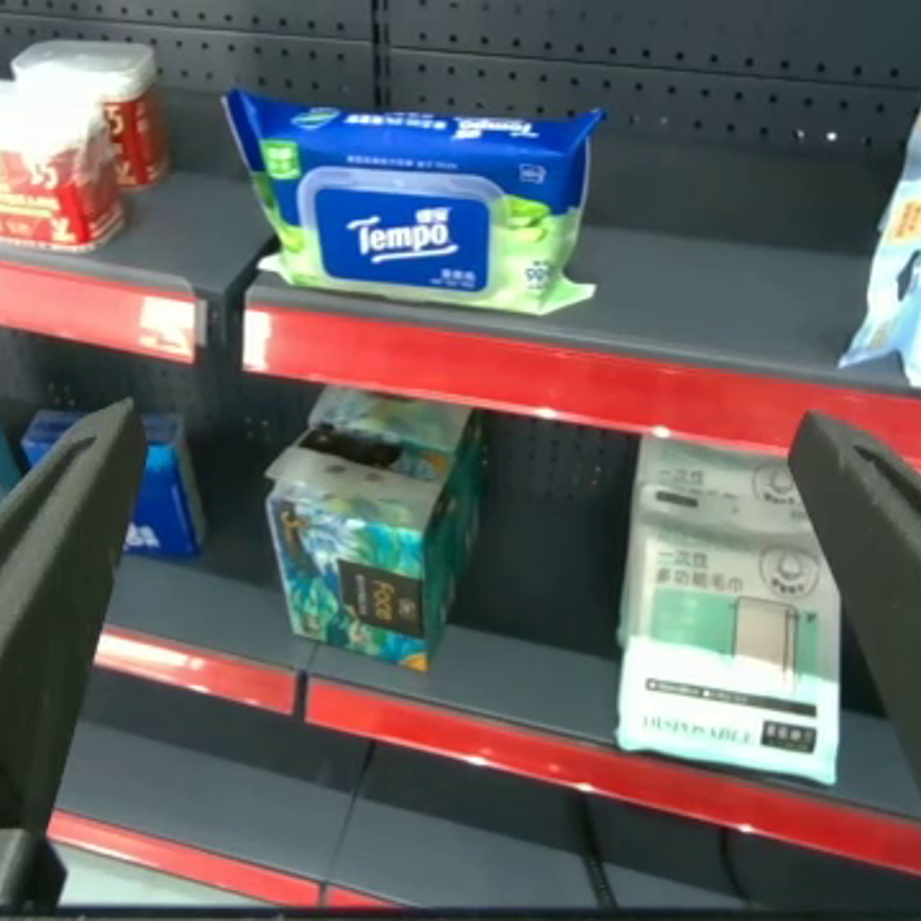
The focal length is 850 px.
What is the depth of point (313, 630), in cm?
75.2
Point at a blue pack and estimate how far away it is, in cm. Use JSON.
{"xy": [420, 203], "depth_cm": 43.6}
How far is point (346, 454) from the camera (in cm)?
67.6
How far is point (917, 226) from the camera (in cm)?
40.0
